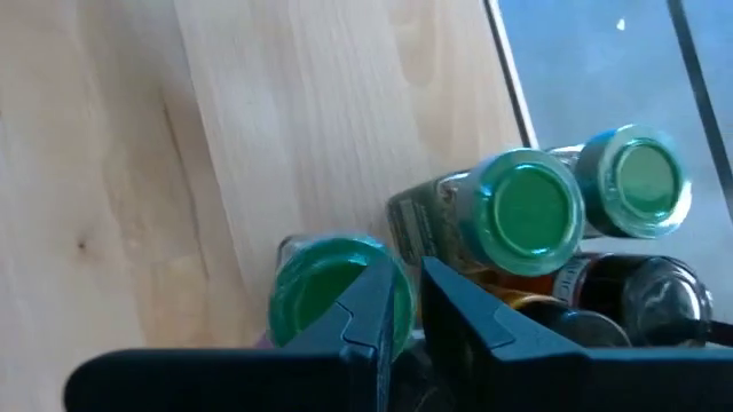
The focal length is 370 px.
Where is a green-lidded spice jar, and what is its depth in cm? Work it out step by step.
Position in the image: (624, 166)
Endpoints: (608, 132), (642, 237)
Apparent size = sqrt((642 - 608)^2 + (237 - 132)^2) = 110 px
True size ≈ 4.1 cm
Depth = focal length * true size / apparent size = 370 * 4.1 / 110 = 13.8 cm
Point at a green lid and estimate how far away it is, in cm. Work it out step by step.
Position in the image: (520, 199)
Endpoints: (457, 212), (582, 212)
Apparent size = 582 - 457 = 125 px
True size ≈ 4.4 cm
Depth = focal length * true size / apparent size = 370 * 4.4 / 125 = 13.0 cm
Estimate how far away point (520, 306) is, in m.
0.141
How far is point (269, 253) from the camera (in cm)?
20.8
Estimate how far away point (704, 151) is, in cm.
140.6
